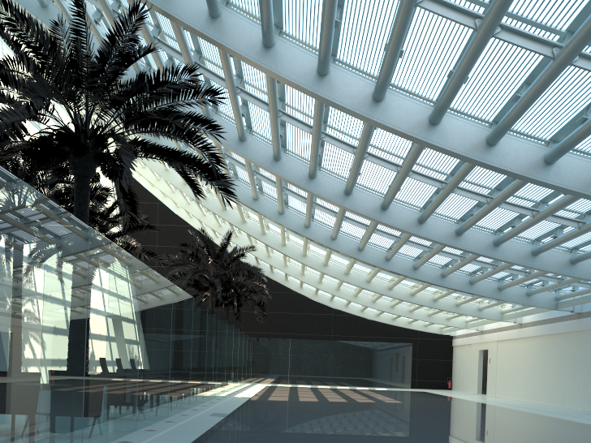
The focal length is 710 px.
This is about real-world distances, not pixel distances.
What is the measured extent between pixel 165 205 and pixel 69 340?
3594cm

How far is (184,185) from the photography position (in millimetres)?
30200

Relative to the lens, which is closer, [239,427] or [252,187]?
[239,427]

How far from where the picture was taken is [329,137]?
14.9 m

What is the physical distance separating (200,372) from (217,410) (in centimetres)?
181

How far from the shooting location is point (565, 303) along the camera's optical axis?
22455 millimetres

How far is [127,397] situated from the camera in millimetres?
10138

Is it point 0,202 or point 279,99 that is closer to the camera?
point 0,202

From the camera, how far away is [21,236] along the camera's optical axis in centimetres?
632

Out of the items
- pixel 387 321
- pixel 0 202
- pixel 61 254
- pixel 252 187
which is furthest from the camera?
pixel 387 321

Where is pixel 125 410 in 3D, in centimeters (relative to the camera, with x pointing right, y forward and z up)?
(-248, 999, -271)

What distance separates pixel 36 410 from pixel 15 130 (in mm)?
5300

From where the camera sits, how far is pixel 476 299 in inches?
1145

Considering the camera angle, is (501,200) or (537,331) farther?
(537,331)

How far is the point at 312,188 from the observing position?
17.7 m

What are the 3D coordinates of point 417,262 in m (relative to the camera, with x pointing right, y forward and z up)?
(3.87, 22.62, -1.30)

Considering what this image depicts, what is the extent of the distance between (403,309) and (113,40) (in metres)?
25.6

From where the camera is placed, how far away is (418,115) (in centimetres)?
1165

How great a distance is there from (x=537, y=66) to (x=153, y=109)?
6045 millimetres

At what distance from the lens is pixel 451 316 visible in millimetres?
34057

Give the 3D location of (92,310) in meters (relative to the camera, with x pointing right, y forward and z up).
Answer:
(-2.42, 8.41, -1.05)

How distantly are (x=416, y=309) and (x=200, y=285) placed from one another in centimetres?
1038

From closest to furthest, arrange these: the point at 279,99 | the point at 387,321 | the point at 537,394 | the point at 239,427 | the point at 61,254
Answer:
the point at 61,254 → the point at 239,427 → the point at 279,99 → the point at 537,394 → the point at 387,321
